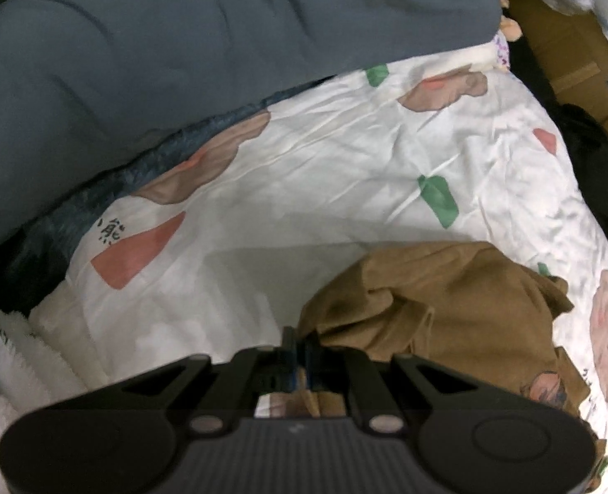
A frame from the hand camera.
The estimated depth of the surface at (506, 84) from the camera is 38 centimeters.
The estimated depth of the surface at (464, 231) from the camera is 31 centimeters.
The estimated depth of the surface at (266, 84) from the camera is 29 centimeters.
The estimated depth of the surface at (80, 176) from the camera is 23 centimeters.
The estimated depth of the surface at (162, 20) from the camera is 17 centimeters.
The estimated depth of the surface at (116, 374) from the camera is 19 centimeters.
